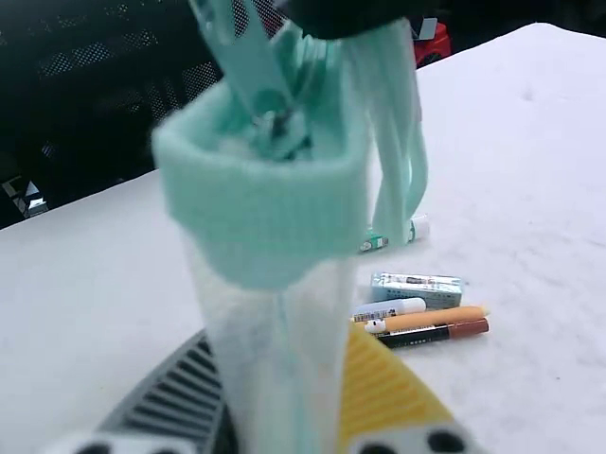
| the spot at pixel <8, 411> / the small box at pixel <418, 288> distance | 28 cm. |
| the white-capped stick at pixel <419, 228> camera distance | 33 cm. |
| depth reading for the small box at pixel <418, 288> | 28 cm. |
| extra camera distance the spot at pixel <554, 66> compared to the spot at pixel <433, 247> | 19 cm. |
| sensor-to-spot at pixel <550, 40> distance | 58 cm. |
